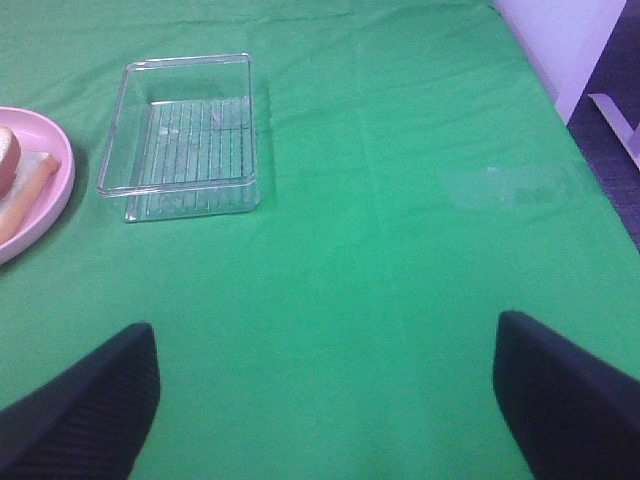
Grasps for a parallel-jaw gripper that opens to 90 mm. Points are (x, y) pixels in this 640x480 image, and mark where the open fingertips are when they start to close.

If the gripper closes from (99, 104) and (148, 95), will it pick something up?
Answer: No

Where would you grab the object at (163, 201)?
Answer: [[242, 137], [267, 135]]

